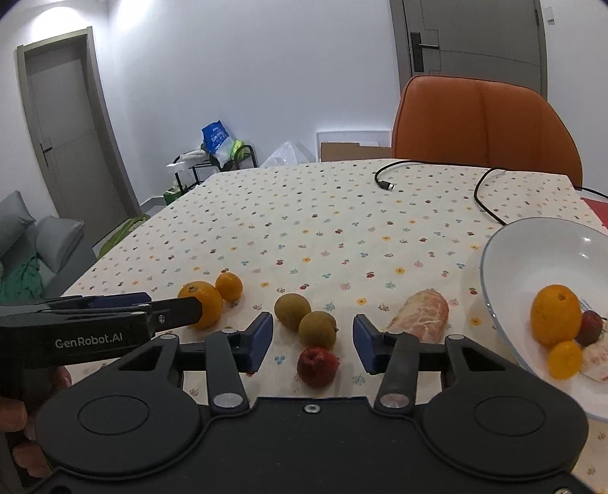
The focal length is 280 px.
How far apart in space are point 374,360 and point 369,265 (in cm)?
15.2

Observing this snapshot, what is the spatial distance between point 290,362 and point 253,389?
0.030m

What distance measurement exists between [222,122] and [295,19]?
0.854m

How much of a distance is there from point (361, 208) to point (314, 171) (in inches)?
6.36

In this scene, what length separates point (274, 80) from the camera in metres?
1.471

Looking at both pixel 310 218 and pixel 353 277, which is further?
pixel 310 218

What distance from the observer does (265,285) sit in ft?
0.785

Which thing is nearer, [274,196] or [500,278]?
[500,278]

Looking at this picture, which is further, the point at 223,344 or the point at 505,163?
the point at 505,163

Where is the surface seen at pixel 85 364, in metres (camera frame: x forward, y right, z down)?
(0.177, -0.203, 0.101)

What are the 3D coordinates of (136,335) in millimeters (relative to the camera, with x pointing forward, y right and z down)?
(113, -84, 40)

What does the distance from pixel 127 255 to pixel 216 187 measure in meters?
0.209

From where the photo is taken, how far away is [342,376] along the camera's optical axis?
0.521 feet

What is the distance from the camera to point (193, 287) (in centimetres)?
20.0

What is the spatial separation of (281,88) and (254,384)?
5.593 feet

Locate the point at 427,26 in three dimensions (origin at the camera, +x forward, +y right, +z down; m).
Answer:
(1.017, 0.585, -1.144)

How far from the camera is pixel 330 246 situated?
27.4 cm

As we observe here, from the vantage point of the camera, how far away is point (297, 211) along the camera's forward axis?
1.114ft

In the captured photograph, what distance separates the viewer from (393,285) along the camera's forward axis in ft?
0.703

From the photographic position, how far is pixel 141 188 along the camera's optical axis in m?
2.330

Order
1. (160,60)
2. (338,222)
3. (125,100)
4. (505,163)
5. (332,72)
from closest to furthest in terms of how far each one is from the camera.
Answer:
(338,222), (505,163), (332,72), (160,60), (125,100)

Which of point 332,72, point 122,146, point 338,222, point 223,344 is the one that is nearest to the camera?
point 223,344

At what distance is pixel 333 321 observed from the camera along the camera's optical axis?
175mm
